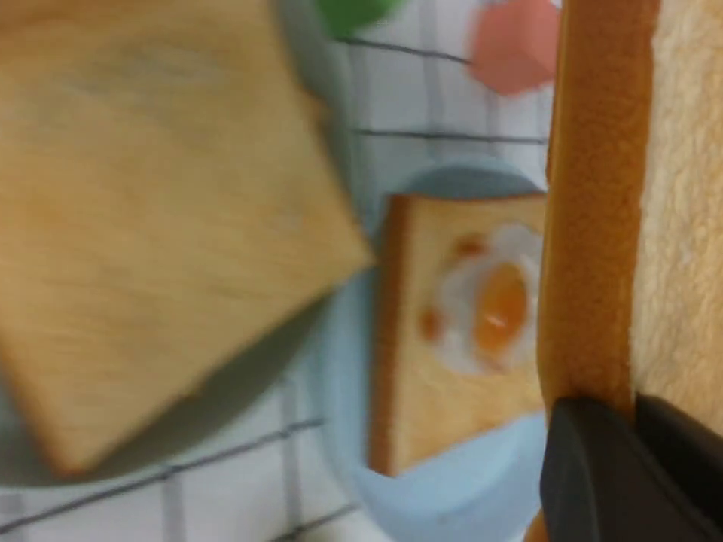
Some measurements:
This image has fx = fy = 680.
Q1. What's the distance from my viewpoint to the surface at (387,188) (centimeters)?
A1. 28.8 cm

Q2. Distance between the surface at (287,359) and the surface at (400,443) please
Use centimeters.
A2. 6.4 cm

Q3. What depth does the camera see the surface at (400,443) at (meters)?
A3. 0.262 m

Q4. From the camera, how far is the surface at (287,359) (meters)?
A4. 0.227 m

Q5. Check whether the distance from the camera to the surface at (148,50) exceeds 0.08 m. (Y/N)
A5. Y

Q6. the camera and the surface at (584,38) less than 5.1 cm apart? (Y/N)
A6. N

